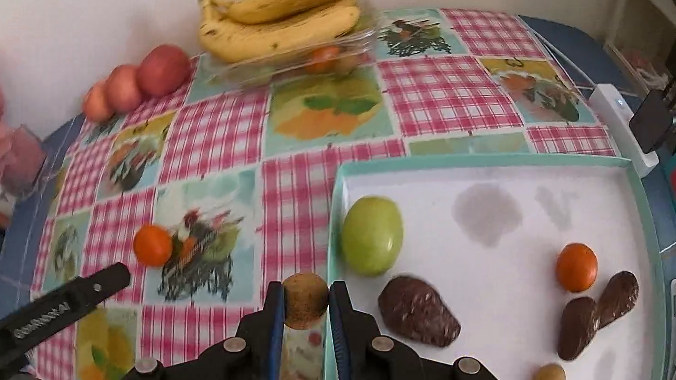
Q1. Is the measured width of the smooth green apple below 2cm?
A1. No.

Q2. Quick one: in the image, is the shallow white tray at [483, 169] right of the small round tan fruit at [305, 299] or left of it?
A2. Right.

Q3. With respect to the camera, is the shallow white tray at [483, 169] moved farther or closer when it's brought to the small round tan fruit at [305, 299]?
A3. Closer.

Q4. Considering the location of the smooth green apple at [371, 233], what displacement along the camera's left/right, up/down and forward/back would the shallow white tray at [483, 169] need to reach it? Measure in cm.
A4. Left by 9.4cm, down by 4.5cm, back by 1.8cm.

Q5. Which way, up or down in the image, would the shallow white tray at [483, 169] have to slide to end up at the small round tan fruit at [305, 299]?
A5. Down.

